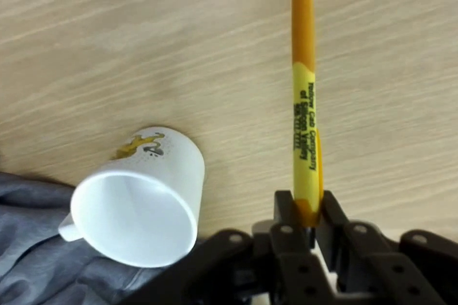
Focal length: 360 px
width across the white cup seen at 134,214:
3 in
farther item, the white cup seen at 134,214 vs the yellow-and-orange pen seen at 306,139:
the white cup
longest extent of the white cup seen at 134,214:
5 in
